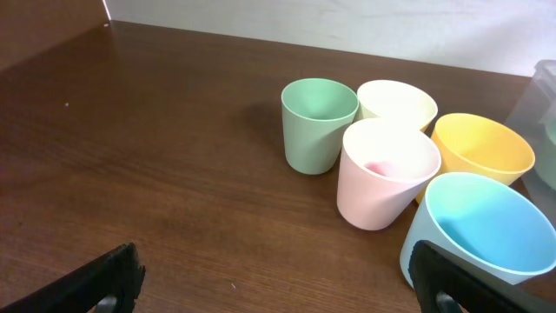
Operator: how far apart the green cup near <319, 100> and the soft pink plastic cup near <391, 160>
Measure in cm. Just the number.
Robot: 10.0
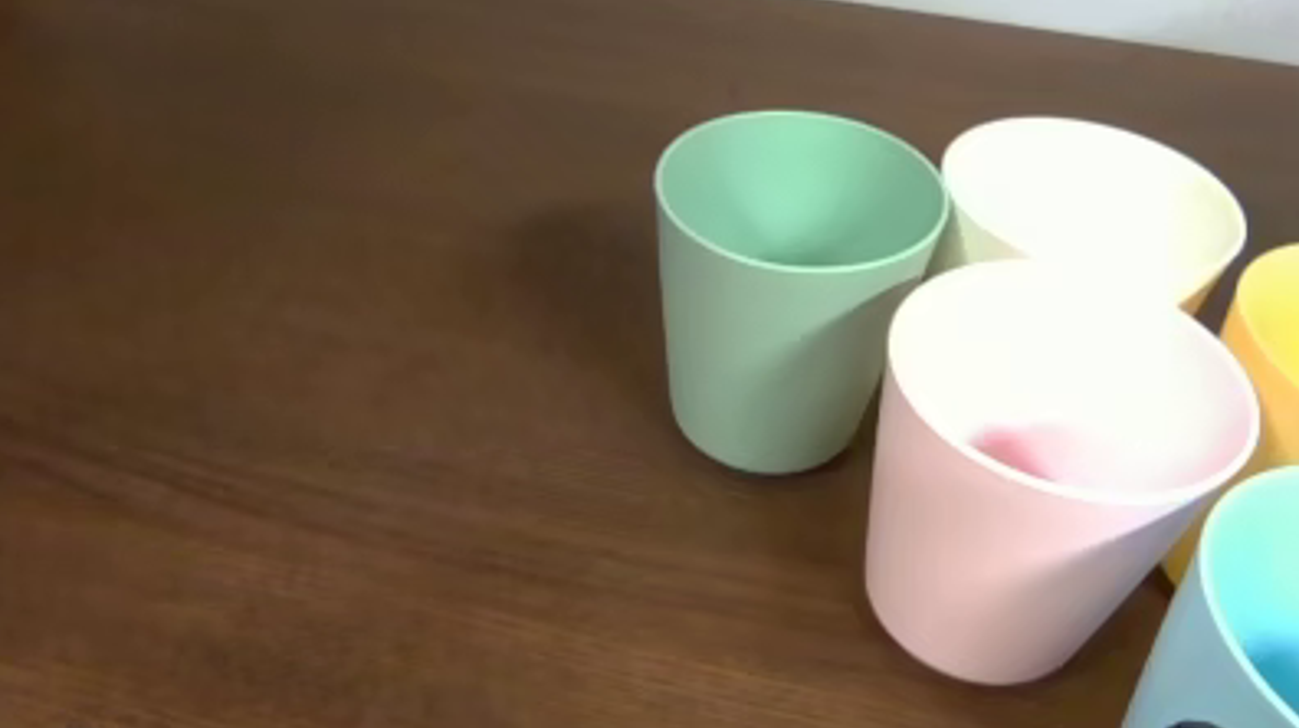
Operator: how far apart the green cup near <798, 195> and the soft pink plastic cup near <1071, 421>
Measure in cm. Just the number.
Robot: 10.0
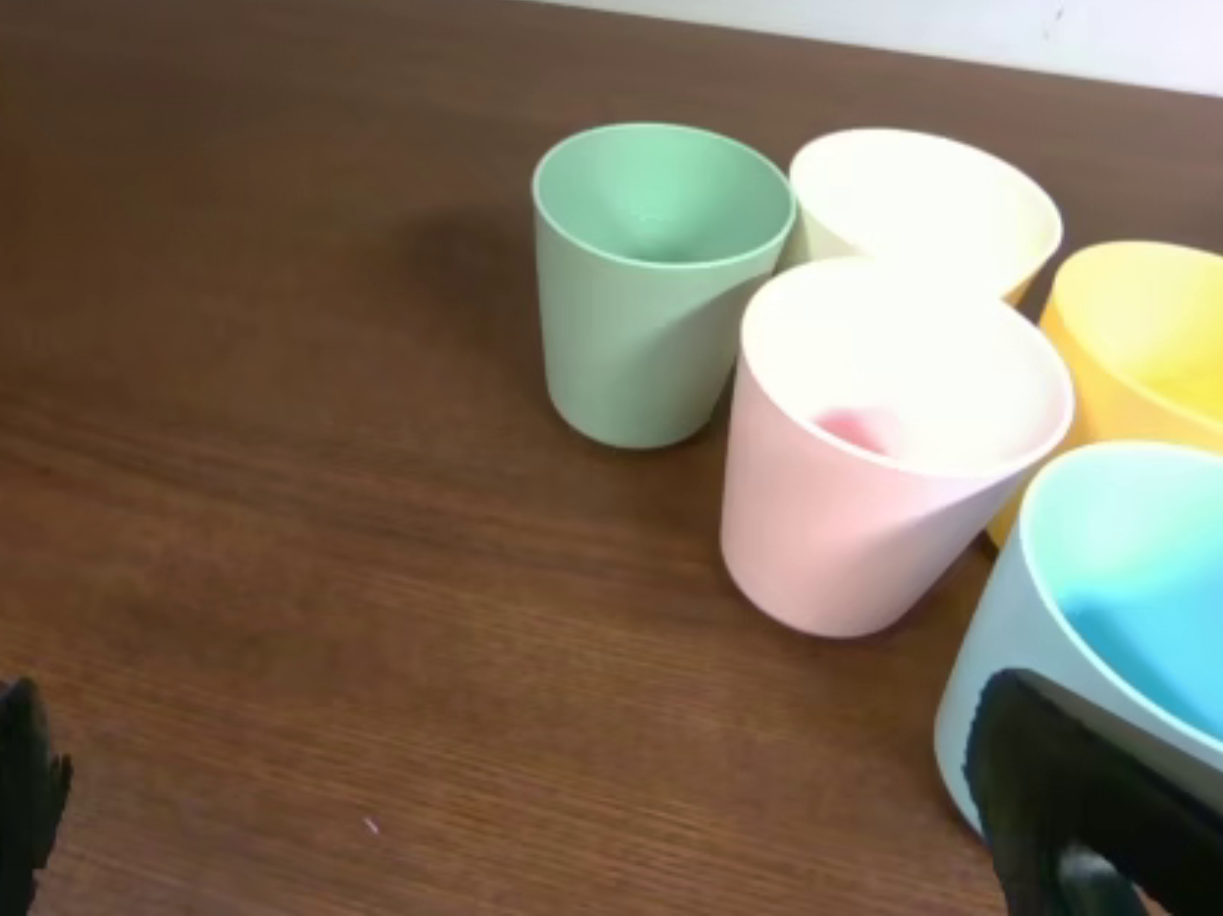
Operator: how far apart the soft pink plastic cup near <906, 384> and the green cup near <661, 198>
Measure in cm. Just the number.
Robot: 9.7
